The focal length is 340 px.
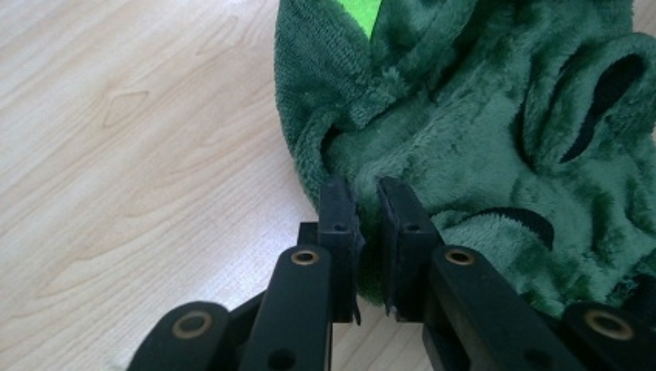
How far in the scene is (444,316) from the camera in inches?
2.62

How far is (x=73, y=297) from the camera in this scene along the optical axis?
16.3 cm

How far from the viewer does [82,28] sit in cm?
21.0

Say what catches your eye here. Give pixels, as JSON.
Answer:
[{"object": "garment", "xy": [478, 139]}]

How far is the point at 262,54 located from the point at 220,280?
13.5 centimetres

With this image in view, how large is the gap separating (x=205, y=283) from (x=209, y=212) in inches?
1.42

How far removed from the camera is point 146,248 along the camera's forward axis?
17.0 centimetres

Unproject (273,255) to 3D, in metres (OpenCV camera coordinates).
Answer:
(-0.028, 0.036, 0.171)

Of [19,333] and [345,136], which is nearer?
[345,136]

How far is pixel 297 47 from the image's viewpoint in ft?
0.32

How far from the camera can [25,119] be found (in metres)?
0.19

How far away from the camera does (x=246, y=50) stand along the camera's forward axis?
208 mm

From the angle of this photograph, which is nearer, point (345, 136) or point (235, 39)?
point (345, 136)

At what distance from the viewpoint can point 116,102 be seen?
195 millimetres

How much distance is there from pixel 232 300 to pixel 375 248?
102 mm

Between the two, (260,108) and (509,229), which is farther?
(260,108)

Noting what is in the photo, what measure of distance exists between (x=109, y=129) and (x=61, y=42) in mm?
72

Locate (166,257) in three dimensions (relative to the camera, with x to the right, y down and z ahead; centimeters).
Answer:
(-8.2, 3.6, 16.9)
